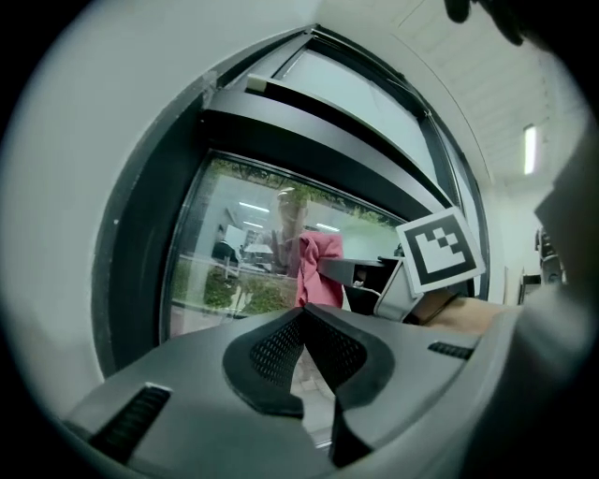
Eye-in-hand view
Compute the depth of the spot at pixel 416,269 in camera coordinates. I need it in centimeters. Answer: 9.9
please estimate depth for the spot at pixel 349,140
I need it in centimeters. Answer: 19.2
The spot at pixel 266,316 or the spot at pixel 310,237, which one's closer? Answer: spot at pixel 266,316
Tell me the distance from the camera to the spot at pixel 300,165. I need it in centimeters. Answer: 22.5
